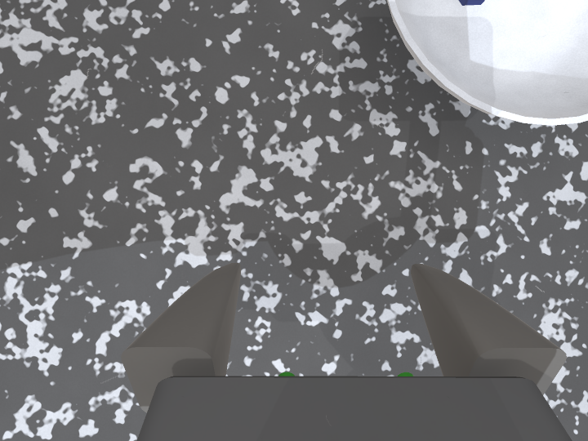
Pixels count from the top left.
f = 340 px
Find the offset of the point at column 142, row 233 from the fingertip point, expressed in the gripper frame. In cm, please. left: 9.4, up: 0.1, forward: 2.8
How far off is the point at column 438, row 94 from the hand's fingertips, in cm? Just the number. 12.1
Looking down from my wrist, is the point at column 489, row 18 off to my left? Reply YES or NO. NO
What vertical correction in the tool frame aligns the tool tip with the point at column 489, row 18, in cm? up: 9.7
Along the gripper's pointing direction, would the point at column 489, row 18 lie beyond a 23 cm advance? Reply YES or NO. NO
